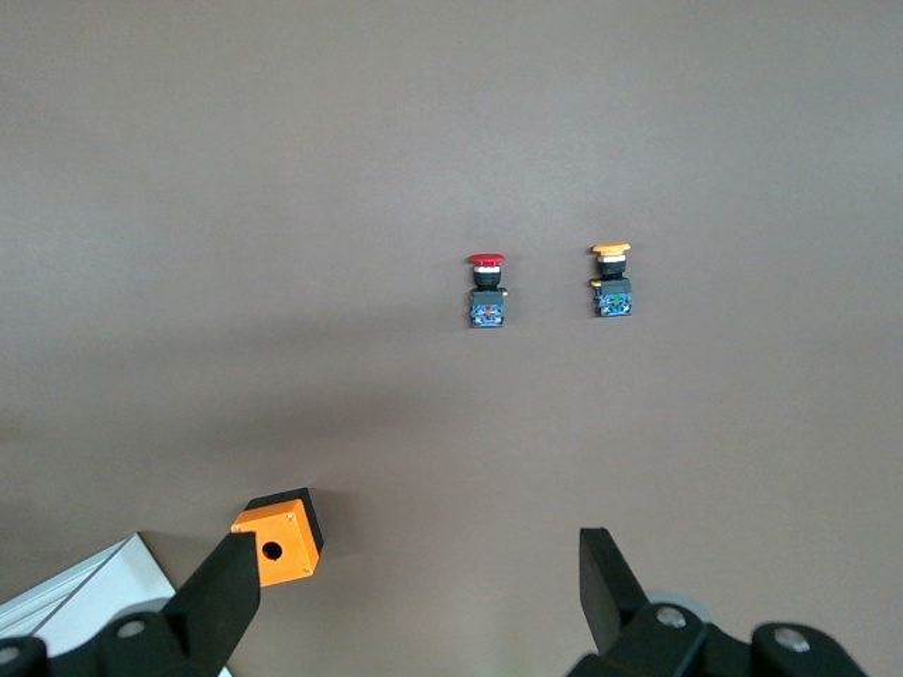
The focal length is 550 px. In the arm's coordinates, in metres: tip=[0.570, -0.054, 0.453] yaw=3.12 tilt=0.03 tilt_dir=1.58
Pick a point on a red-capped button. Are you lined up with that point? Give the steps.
Red-capped button: at (481, 260)
Spot straight below the gripper: (440, 333)
Error right in the picture ≈ 0.045 m
Error up in the picture ≈ 0.080 m
Picture right, in the arm's axes = (cos(yaw), sin(yaw)) = (cos(3.12), sin(3.12)) = (-1.000, 0.022)
Picture up, in the arm's axes = (-sin(yaw), cos(yaw)) = (-0.022, -1.000)
Move = error right × picture right + error up × picture up = 0.045 × (-1.000, 0.022) + 0.080 × (-0.022, -1.000) = (-0.047, -0.079) m
Goal = tip + move = (0.570, -0.054) + (-0.047, -0.079) = (0.523, -0.133) m
Distance to move = √((-0.047)² + (-0.079)²) = 0.092 m
Lined up (within 0.02 m)? 0.092 ≥ 0.02, so no
